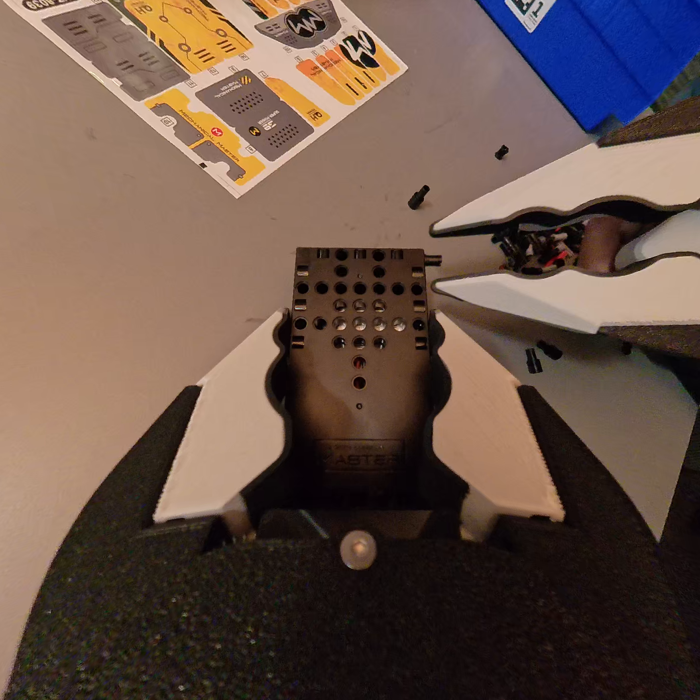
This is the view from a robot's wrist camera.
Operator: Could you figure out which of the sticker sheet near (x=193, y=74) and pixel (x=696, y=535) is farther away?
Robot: Pixel (x=696, y=535) is further away.
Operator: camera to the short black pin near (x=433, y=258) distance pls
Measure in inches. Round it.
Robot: Its depth is about 6 inches.
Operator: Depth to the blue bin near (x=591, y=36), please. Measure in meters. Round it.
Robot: 0.28 meters from the camera.
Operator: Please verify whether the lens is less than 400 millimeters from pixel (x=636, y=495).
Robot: Yes
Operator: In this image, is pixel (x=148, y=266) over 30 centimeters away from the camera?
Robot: No
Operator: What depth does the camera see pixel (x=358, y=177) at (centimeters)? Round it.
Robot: Estimated at 20 centimeters.
